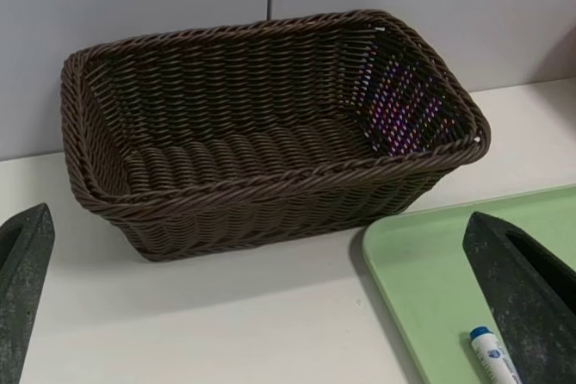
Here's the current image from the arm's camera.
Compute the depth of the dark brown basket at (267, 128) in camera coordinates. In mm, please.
That's 539 mm.
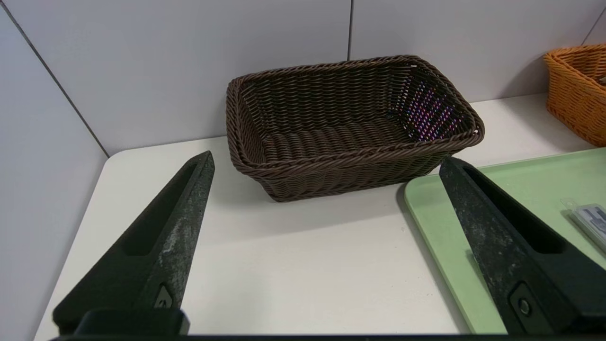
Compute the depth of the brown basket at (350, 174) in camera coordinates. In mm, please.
That's 372 mm.
